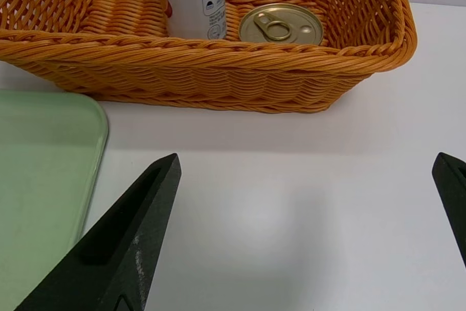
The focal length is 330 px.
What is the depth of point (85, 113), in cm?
27.2
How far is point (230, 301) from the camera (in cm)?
21.3
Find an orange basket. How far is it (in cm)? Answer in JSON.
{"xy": [86, 38], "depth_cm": 18.8}
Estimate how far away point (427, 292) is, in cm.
22.7
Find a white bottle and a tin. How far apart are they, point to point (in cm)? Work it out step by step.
White bottle: pixel (195, 11), depth: about 24.9 cm
Tin: pixel (280, 23), depth: about 26.8 cm
Difference in the image plane: about 6.4 cm
Depth difference = 26.8 - 24.9 = 1.9 cm
Total distance = sqrt(difference in the image plane^2 + depth difference^2) = sqrt(6.4^2 + 1.9^2) = 6.7 cm
